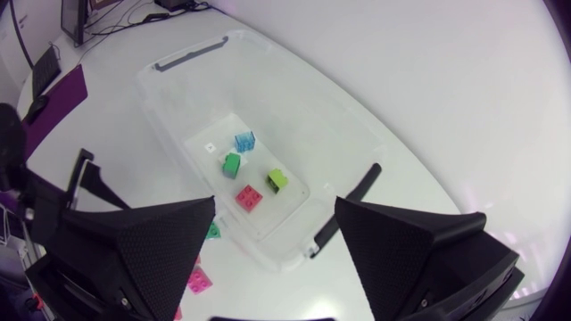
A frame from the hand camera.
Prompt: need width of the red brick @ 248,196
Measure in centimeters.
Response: 3.3 centimeters

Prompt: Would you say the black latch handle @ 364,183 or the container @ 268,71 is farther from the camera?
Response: the container

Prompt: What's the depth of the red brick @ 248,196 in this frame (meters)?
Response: 0.309 meters

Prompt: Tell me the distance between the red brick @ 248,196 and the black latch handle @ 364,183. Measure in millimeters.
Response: 189 millimeters

